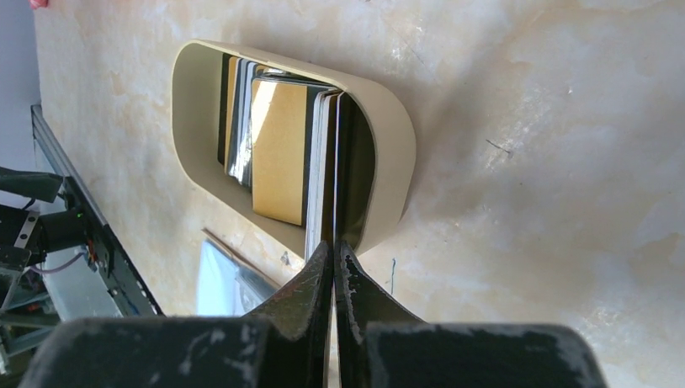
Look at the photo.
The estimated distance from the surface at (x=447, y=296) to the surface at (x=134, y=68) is 399 mm.
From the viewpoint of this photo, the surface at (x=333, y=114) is 159 mm away.
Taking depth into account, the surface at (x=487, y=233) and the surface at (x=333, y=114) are 95 mm apart.
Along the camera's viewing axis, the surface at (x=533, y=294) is 170 mm out.
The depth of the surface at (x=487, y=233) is 179 mm.
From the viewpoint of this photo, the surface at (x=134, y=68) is 398 mm away.
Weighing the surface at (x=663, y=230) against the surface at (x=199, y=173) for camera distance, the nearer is the surface at (x=663, y=230).
